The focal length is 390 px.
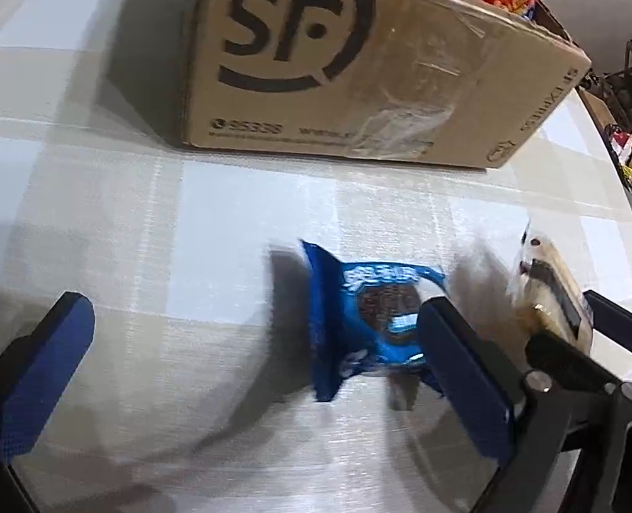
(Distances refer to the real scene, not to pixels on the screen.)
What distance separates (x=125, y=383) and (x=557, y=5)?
10.129 ft

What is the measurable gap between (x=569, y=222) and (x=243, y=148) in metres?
0.285

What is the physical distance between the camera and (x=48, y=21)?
20.0 cm

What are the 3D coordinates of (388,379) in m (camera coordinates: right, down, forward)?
(0.038, 0.064, 0.190)

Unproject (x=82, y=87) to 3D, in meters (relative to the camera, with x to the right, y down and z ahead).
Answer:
(-0.144, -0.101, 0.192)

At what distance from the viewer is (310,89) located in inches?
6.53

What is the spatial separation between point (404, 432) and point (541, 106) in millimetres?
203

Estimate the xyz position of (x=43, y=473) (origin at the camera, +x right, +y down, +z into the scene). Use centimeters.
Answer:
(-11.0, 10.4, 12.0)

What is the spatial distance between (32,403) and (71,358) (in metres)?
0.023

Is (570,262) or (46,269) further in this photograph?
(570,262)

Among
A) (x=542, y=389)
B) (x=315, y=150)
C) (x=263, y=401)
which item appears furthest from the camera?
(x=315, y=150)

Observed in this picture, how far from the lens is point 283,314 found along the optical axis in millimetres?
186

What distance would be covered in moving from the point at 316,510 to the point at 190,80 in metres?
0.206

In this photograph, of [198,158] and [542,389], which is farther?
[198,158]

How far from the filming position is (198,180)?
7.72 inches

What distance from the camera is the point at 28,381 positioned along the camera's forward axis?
64 millimetres

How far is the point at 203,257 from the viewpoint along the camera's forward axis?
0.597 ft

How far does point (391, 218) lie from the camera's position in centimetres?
22.8

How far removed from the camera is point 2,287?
0.460ft

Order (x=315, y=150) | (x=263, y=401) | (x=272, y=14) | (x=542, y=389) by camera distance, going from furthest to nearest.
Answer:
(x=315, y=150) > (x=263, y=401) > (x=272, y=14) > (x=542, y=389)

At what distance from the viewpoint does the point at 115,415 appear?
0.467 ft

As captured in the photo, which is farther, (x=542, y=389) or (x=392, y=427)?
(x=392, y=427)

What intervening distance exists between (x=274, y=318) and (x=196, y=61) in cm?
12.2
